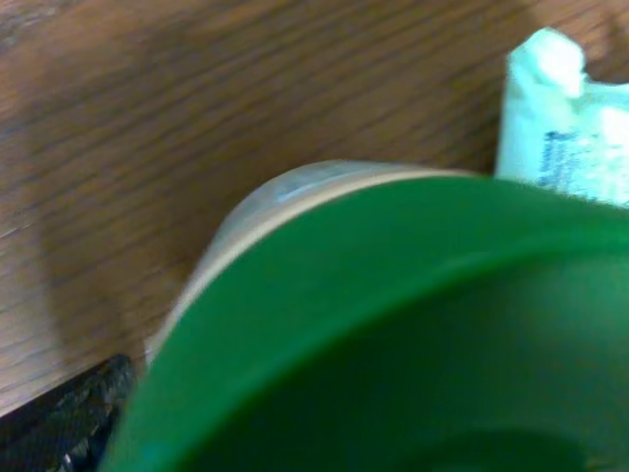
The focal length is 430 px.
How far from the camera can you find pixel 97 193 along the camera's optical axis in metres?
0.098

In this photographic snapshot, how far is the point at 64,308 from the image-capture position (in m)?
0.102

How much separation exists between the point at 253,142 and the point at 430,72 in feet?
0.150

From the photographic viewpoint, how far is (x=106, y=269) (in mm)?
101

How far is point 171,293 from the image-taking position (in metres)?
0.104

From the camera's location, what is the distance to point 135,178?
98mm

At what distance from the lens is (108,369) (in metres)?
0.089

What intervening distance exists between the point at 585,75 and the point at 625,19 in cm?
1.8

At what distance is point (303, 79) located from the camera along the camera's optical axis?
0.098m

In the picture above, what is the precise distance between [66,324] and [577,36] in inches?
5.67

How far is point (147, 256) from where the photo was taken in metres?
0.101

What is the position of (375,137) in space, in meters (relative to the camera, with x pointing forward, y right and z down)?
(0.102, 0.015, -0.024)

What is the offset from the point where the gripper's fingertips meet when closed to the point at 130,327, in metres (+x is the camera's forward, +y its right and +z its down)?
(0.009, -0.050, -0.013)

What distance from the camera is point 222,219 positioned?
4.02 inches

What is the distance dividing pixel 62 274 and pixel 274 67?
0.221ft

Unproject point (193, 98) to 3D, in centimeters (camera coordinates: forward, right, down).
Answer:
(9.6, -2.7, -3.1)

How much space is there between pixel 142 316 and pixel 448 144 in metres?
0.086

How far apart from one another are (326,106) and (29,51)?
63 mm

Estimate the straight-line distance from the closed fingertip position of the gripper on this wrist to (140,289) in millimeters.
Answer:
53

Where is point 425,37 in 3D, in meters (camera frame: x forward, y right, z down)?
(0.099, 0.027, -0.047)

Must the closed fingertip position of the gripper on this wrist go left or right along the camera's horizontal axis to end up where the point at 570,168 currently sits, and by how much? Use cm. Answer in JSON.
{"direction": "right", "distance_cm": 4.6}
